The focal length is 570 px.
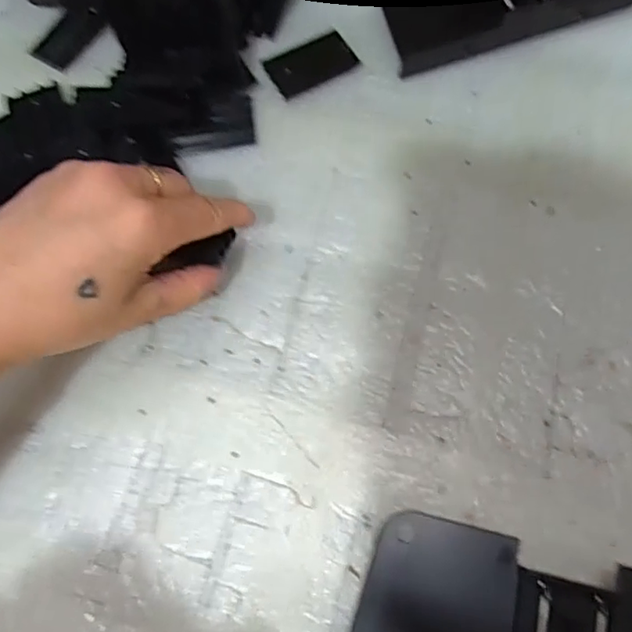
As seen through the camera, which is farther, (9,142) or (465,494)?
(9,142)

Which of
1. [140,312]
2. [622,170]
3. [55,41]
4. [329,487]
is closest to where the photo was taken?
[140,312]

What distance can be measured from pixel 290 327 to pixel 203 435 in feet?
0.235

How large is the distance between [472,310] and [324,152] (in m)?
0.132

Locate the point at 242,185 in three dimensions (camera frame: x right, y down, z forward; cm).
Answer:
(-4.4, -7.7, 33.8)

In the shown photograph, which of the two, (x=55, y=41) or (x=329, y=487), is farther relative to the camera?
(x=55, y=41)

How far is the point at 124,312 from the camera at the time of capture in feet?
0.792

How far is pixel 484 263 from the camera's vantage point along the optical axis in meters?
0.313

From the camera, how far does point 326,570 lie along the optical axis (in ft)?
0.862

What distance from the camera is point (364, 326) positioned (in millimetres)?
302

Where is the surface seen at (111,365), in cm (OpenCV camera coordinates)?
(-10.7, 2.6, 29.9)

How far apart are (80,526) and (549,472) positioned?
225 millimetres

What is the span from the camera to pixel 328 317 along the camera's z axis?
0.306 metres

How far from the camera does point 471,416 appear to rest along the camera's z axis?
0.283 meters

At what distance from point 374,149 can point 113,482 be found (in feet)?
0.773

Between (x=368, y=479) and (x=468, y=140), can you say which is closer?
(x=368, y=479)

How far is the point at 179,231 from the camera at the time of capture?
0.788 feet

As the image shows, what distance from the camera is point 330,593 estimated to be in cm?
25.9

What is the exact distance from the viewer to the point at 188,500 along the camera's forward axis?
0.276 metres

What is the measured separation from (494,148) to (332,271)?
12.5cm

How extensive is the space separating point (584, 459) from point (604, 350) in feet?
0.189

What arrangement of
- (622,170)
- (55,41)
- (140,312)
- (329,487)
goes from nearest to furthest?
(140,312), (329,487), (622,170), (55,41)

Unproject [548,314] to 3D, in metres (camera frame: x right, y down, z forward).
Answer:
(0.123, -0.001, 0.301)
